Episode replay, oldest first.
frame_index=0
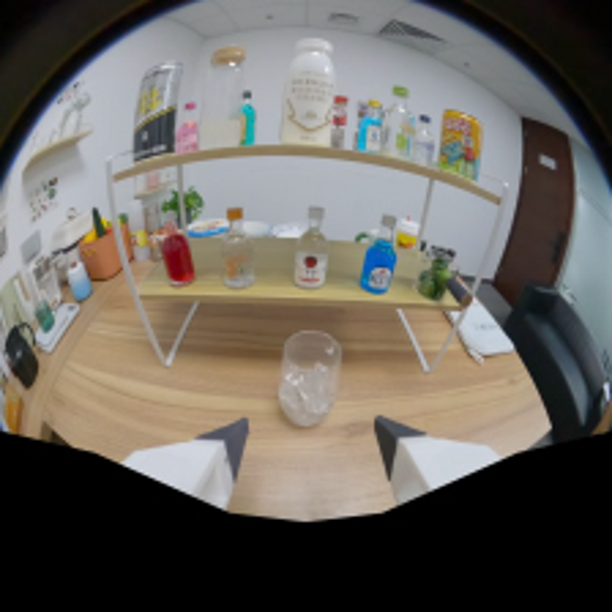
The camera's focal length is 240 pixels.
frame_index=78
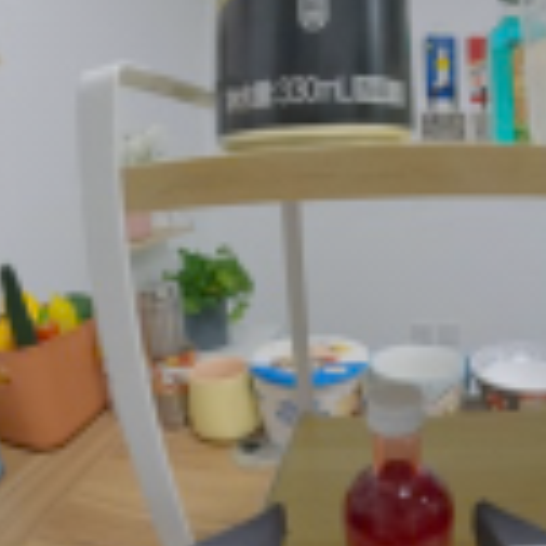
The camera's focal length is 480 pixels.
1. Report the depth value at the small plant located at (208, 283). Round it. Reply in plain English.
Close to 1.28 m.
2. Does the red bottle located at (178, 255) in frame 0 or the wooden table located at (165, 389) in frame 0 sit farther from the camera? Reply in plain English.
The farther one is the wooden table.
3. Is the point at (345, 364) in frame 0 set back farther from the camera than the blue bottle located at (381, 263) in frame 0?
Yes
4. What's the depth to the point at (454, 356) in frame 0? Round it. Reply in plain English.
Roughly 0.43 m.
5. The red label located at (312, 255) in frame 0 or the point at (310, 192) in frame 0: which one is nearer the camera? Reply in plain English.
The red label located at (312, 255) in frame 0 sits closer.
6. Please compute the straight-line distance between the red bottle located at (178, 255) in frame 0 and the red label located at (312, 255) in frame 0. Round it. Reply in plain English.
I get 0.16 m.
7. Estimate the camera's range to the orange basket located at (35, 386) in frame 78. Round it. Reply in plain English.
About 0.54 m.
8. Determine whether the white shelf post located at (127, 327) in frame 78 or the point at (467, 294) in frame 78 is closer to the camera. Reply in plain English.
The white shelf post located at (127, 327) in frame 78 is nearer the lens.
